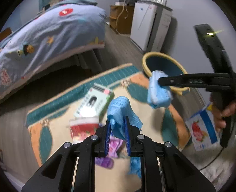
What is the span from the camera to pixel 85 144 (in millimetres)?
63

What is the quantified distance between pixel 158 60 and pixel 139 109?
0.339 m

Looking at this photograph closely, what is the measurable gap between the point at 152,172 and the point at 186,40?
3.152 feet

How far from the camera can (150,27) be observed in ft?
1.967

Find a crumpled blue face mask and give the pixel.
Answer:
(120, 109)

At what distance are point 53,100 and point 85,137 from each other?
0.598ft

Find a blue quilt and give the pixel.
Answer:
[44, 37]

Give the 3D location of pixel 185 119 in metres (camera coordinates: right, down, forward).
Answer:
(0.489, 0.155, 0.516)

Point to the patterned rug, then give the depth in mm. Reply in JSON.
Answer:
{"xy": [49, 139], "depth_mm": 200}

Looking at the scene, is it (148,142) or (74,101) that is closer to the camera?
(148,142)

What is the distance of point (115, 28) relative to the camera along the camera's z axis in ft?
3.556

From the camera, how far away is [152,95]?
0.176 m

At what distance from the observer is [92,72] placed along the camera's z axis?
63.0cm

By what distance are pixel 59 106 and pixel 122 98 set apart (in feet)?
0.790

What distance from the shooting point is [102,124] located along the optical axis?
0.799ft

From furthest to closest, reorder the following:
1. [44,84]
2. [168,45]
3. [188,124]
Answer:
[168,45], [44,84], [188,124]

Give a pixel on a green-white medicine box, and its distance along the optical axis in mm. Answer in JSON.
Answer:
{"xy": [93, 103], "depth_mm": 258}

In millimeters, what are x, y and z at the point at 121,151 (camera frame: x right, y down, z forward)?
(8, 144, 211)

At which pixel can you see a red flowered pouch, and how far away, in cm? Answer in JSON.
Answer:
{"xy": [83, 128], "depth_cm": 20.1}

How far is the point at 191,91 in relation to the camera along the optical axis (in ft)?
2.127

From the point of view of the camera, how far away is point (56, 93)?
0.547 metres

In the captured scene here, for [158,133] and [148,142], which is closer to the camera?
[148,142]
